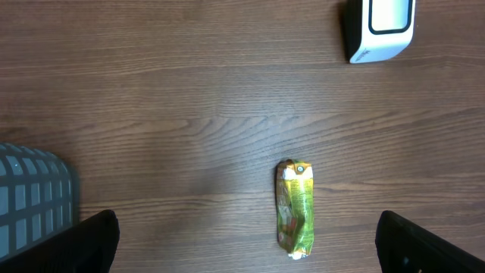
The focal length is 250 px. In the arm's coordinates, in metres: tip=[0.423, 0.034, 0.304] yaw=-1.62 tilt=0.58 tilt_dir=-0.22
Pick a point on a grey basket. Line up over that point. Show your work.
Grey basket: at (39, 182)
Going straight down, the gripper lands at: (221, 178)
Error right in the picture ≈ -0.212 m
Error up in the picture ≈ 0.001 m
Picture right, in the arm's axes = (cos(yaw), sin(yaw)) = (cos(-1.62), sin(-1.62)) = (-0.049, -0.999)
Picture up, in the arm's axes = (-sin(yaw), cos(yaw)) = (0.999, -0.049)
Move = error right · picture right + error up · picture up = -0.212 · (-0.049, -0.999) + 0.001 · (0.999, -0.049) = (0.011, 0.212) m
Target = tip + move = (0.423, 0.034) + (0.011, 0.212) = (0.434, 0.246) m
Length of the move = √(0.011² + 0.212²) = 0.212 m
Lined up before the move (within 0.02 m)? 0.212 ≥ 0.02, so no
